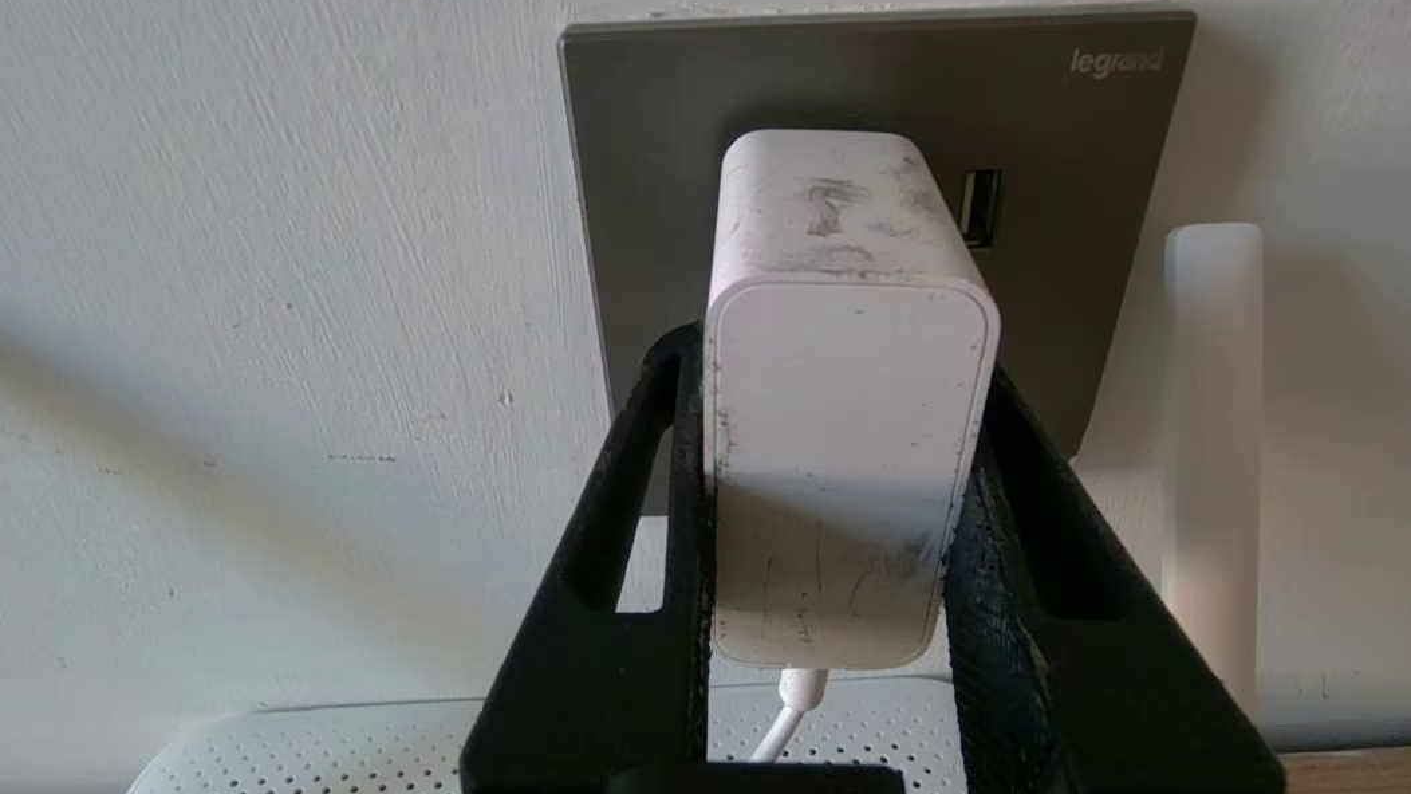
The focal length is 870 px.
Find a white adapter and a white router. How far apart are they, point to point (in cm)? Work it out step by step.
White adapter: pixel (851, 417), depth ≈ 9.5 cm
White router: pixel (284, 767), depth ≈ 20.8 cm
Offset across the image ≈ 15.0 cm
Depth offset = 20.8 − 9.5 = 11.3 cm
Total distance = √(offset across the image² + depth offset²) = √(15.0² + 11.3²) = 18.8 cm
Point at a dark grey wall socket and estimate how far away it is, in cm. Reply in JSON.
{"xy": [686, 137], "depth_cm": 12.8}
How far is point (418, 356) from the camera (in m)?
0.161
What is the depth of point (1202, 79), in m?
0.134
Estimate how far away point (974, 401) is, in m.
0.093
